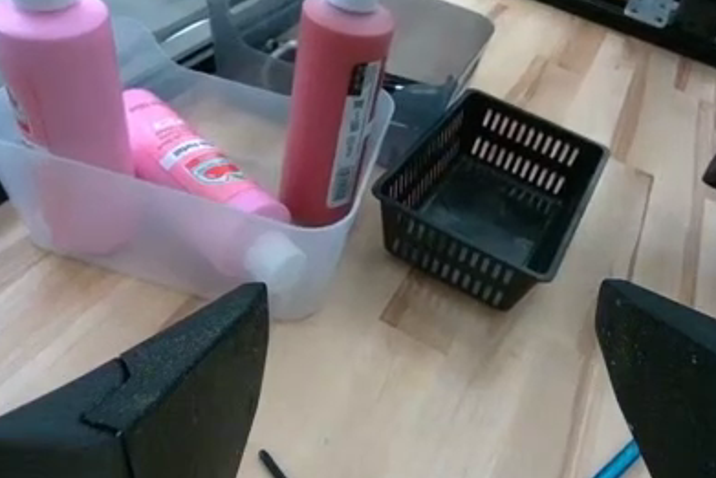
[INFO] required lateral move for the black basket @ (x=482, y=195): Right.
[INFO] approach-axis distance from the fingertips to the black basket: 31.0 centimeters.
